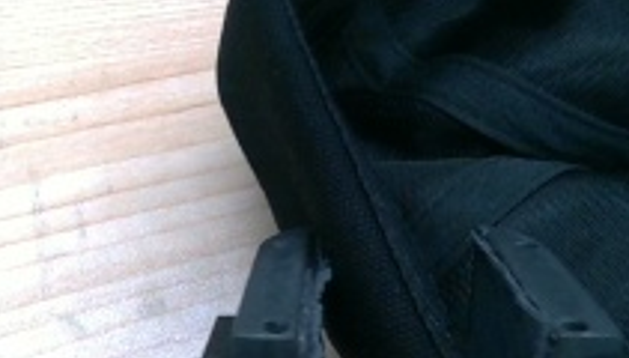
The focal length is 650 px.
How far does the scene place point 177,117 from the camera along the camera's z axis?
0.160 m

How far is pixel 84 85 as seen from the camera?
163 millimetres

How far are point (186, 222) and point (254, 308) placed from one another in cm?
7.1

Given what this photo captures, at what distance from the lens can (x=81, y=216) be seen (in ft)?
0.470

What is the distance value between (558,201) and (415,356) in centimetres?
5.0

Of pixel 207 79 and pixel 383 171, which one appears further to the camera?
pixel 207 79

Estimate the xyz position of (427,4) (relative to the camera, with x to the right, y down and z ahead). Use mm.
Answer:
(26, -39, 152)

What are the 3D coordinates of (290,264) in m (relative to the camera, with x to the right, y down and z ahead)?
(-0.003, 0.012, 0.088)

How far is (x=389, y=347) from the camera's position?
8.5 cm

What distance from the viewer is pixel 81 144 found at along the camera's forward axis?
6.05 inches

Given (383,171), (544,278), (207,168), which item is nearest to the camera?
(544,278)

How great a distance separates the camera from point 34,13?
6.87 inches

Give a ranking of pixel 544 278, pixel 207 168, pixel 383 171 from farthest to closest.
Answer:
pixel 207 168, pixel 383 171, pixel 544 278

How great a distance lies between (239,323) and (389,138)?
77 mm

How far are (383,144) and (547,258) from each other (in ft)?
0.196

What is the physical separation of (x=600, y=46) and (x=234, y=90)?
0.241 feet

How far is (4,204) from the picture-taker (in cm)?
14.4

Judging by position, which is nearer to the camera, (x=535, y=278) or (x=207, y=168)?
(x=535, y=278)

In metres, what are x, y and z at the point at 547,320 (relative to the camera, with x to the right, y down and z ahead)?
(0.027, 0.016, 0.073)

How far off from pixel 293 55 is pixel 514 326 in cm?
4.8

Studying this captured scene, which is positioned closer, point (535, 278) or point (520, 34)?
point (535, 278)

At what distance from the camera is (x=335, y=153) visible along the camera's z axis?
0.092 m

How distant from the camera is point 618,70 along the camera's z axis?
129 millimetres
